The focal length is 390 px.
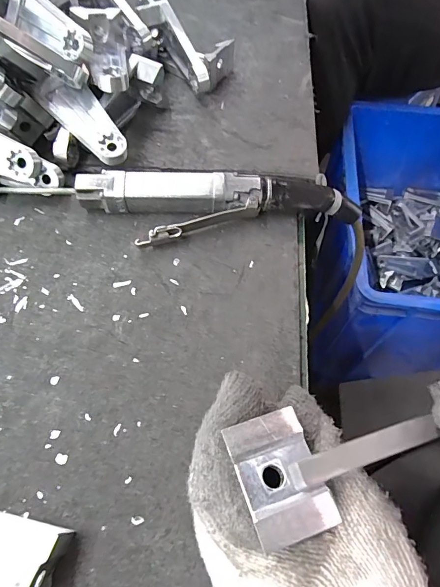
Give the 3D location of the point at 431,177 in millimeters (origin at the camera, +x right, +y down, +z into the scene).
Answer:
(426, -234, 801)

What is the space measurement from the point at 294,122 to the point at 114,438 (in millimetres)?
316

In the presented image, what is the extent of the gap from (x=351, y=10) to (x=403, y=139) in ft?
0.989

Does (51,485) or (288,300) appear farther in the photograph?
(288,300)

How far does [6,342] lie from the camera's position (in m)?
0.264

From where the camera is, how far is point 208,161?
0.343 meters

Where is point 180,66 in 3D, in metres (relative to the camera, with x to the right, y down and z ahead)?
(-0.041, -0.229, 0.397)

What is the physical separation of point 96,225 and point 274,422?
229 mm

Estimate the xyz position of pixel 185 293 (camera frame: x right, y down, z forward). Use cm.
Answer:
(-2.6, 0.1, 29.0)

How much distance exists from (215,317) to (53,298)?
0.119 metres

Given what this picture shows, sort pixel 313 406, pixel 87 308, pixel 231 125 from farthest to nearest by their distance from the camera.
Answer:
pixel 231 125 → pixel 87 308 → pixel 313 406

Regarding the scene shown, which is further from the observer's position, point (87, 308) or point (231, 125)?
point (231, 125)

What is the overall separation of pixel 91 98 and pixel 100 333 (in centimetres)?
20.0

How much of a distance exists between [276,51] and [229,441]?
1.424 ft

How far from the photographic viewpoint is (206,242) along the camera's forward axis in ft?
1.030

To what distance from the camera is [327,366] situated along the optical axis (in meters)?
0.725

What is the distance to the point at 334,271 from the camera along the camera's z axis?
2.145 feet

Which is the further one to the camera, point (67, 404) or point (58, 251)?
point (58, 251)

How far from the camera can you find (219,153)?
350 millimetres

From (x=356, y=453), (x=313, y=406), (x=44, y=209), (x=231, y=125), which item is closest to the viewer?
(x=356, y=453)

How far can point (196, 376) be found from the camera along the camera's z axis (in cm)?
26.1

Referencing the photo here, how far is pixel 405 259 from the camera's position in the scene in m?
0.797

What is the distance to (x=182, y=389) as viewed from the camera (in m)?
0.256
